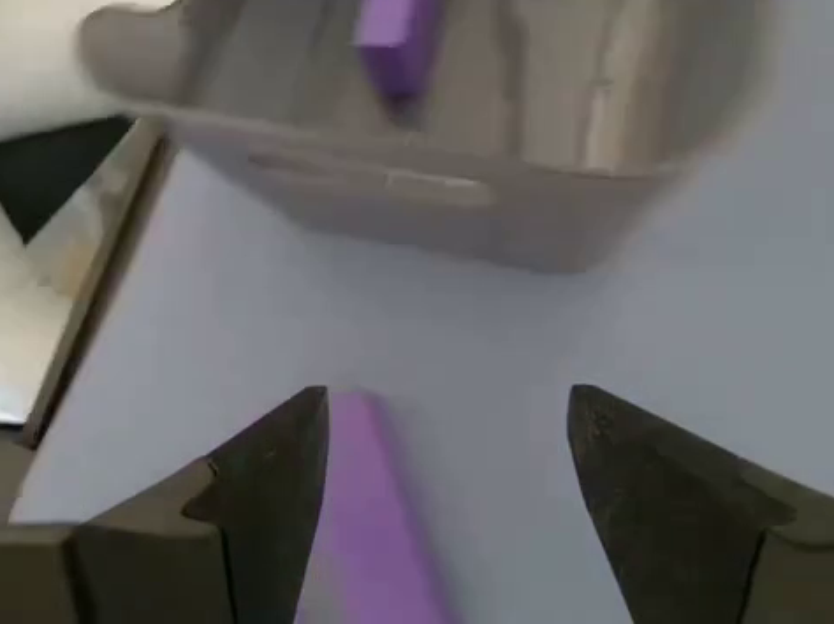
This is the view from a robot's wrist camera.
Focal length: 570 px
**Question:** Which way is the purple block at [380, 501], left or right of the gripper jaws?
**Answer:** left

**Question:** vertical distance from gripper axis to the purple block at [380, 501] (tool frame)?
**Answer:** 4 centimetres down

